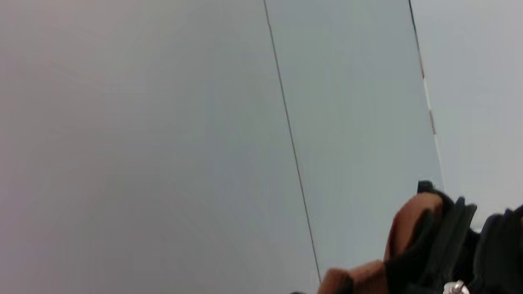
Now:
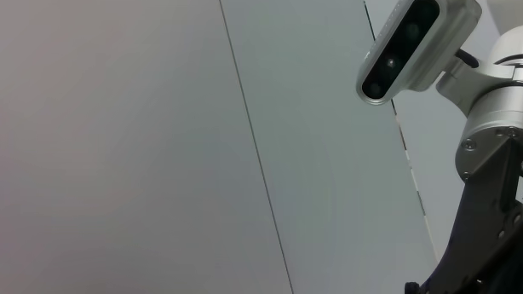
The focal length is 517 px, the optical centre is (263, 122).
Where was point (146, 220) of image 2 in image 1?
[169, 116]
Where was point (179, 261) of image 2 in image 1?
[199, 157]
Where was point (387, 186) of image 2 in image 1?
[401, 105]
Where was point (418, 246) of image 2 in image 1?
[426, 165]
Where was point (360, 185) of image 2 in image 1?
[375, 102]
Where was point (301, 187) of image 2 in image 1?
[317, 98]
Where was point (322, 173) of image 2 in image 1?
[338, 87]
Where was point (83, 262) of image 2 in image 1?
[109, 149]
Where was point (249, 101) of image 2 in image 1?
[271, 8]
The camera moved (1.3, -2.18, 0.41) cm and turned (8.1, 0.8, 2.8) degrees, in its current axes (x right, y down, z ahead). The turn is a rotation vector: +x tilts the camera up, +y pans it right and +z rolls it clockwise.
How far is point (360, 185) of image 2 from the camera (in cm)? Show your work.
Same point in image 1: (375, 102)
Lens distortion: small
Without the rotation = (375, 102) rotated by (-8.1, -0.8, -2.8) degrees = (369, 170)
Disparity in y = 170 − 185 = -15 px
Pixels from centre = 170 − 122 = 48 px
Depth = (focal length × move down − pixels from centre × move ahead) / disparity = (517 × (-2.18) − 48 × 0.41) / (-15) = (-1127.06 − 19.68) / (-15) = -1146.74 / (-15) = 76.4 cm
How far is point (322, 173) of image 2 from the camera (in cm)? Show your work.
Same point in image 1: (338, 87)
Lens distortion: small
Without the rotation = (338, 87) rotated by (-8.1, -0.8, -2.8) degrees = (331, 157)
Disparity in y = 157 − 173 = -16 px
Pixels from centre = 157 − 122 = 35 px
Depth = (focal length × move down − pixels from centre × move ahead) / disparity = (517 × (-2.18) − 35 × 0.41) / (-16) = (-1127.06 − 14.35) / (-16) = -1141.41 / (-16) = 71.3 cm
